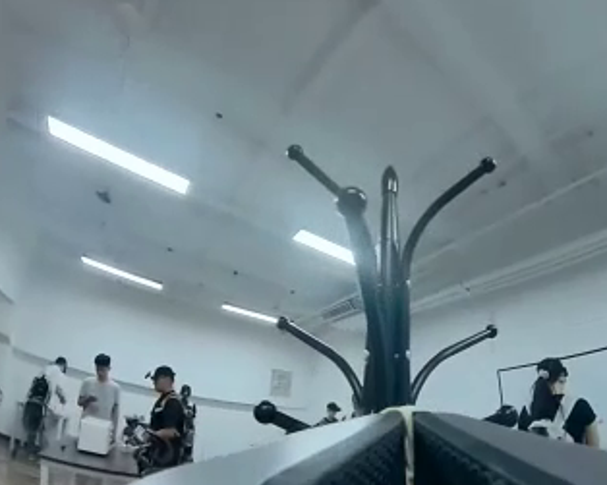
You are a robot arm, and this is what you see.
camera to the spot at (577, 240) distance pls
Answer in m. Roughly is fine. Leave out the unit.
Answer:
1.8
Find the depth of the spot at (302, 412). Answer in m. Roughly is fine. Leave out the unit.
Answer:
5.7
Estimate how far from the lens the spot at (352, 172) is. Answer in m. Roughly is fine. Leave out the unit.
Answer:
3.1
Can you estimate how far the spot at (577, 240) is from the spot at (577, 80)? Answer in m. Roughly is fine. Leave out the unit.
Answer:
1.5
